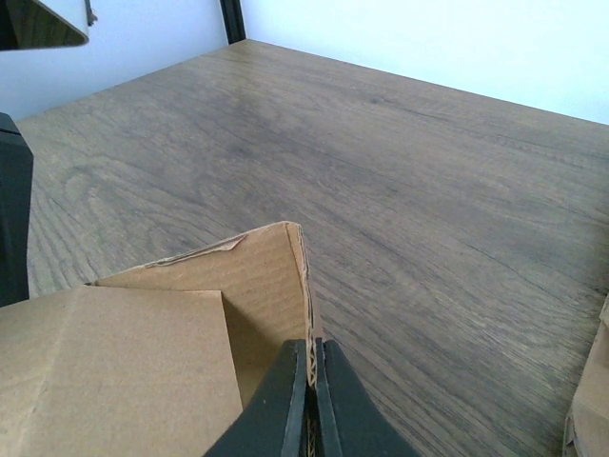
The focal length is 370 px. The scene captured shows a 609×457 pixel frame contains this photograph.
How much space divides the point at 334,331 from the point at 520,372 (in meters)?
0.108

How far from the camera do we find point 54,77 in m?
0.589

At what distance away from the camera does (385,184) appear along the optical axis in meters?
0.348

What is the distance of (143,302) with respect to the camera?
0.106m

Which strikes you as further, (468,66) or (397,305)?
(468,66)

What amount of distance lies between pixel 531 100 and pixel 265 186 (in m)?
0.357

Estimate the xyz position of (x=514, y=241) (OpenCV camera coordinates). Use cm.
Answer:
(16.2, 1.0, 28.2)

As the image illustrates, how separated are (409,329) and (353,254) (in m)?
0.074

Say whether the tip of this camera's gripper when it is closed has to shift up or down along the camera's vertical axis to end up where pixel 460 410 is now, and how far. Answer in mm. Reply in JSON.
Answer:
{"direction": "down", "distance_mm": 63}

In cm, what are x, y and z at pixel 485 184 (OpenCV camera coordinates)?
(16.7, -4.0, 33.7)

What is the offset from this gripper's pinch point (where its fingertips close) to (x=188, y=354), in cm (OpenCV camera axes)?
(-3.0, -0.3, -0.2)

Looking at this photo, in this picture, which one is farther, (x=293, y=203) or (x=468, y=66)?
(x=468, y=66)

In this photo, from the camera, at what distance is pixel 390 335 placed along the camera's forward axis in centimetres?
23.2

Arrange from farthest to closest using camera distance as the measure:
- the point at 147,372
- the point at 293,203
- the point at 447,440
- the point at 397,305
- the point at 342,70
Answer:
the point at 342,70 → the point at 293,203 → the point at 397,305 → the point at 447,440 → the point at 147,372

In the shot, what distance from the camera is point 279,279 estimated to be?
12.1cm

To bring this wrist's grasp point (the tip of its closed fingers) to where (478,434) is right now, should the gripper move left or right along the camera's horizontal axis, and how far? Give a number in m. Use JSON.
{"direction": "right", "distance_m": 0.088}

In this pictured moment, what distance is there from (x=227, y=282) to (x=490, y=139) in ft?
1.218

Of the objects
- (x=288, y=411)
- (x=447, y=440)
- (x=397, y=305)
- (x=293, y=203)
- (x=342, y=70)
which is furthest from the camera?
(x=342, y=70)

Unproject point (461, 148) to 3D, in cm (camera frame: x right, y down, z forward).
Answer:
(16.6, -8.4, 38.5)

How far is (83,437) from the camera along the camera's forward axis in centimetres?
6.9

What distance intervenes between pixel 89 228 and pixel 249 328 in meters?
0.278

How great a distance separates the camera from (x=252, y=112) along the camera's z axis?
1.591 ft

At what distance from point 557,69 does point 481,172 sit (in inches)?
7.73

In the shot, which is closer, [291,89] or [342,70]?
[291,89]

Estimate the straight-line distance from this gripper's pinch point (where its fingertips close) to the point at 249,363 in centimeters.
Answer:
3.8

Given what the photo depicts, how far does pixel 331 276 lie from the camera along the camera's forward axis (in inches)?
10.69

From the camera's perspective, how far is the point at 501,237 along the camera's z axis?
0.286 m
